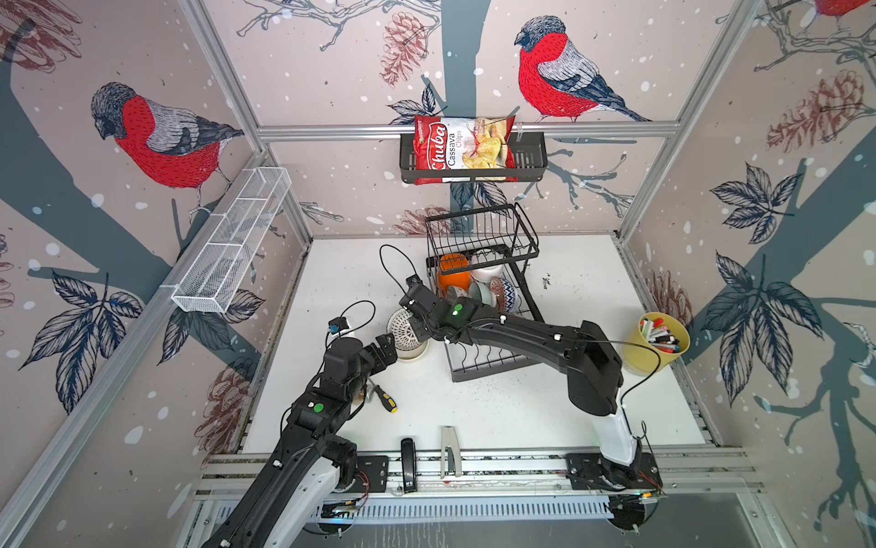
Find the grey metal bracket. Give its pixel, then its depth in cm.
(448, 436), 77.8 cm
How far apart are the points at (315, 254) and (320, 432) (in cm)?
79.2
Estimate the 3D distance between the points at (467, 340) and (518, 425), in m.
0.368
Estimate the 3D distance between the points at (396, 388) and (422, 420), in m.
0.106
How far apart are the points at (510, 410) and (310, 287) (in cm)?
72.4
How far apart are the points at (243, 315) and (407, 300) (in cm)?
55.9
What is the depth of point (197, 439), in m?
0.742
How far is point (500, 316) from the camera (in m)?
0.571
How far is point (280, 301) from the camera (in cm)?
111.8
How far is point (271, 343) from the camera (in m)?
1.020
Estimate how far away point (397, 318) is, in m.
0.887
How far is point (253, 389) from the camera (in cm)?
92.9
